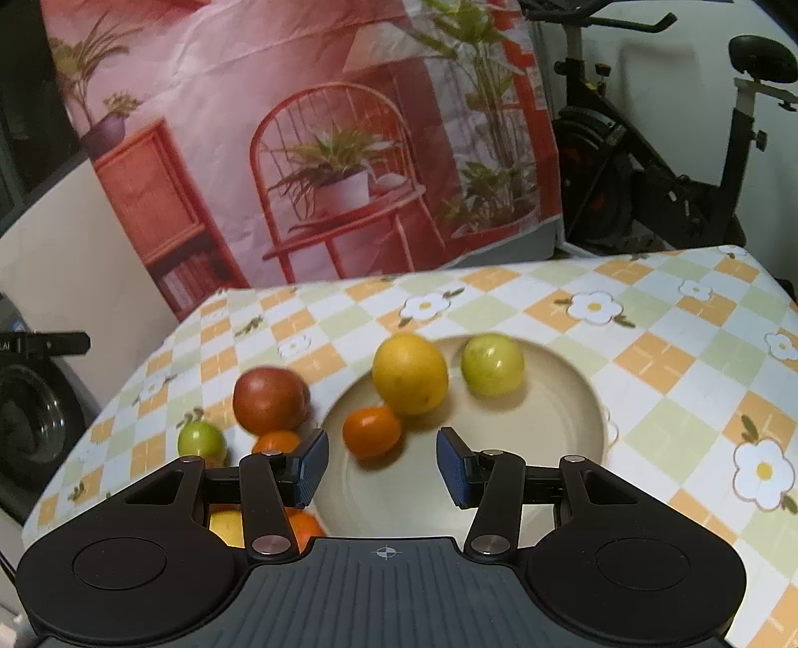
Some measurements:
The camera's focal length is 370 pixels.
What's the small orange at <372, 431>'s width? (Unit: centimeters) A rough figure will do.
Just about 4 cm.
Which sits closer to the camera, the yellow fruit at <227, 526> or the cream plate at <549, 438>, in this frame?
Looks like the yellow fruit.
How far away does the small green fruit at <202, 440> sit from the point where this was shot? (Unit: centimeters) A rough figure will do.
About 28 cm from the camera.
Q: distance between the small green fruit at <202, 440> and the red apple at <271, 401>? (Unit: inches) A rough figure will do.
3 in or so.
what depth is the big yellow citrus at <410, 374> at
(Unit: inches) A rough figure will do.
Estimated at 10 in.
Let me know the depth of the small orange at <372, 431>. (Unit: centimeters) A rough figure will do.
Somewhere near 24 cm.
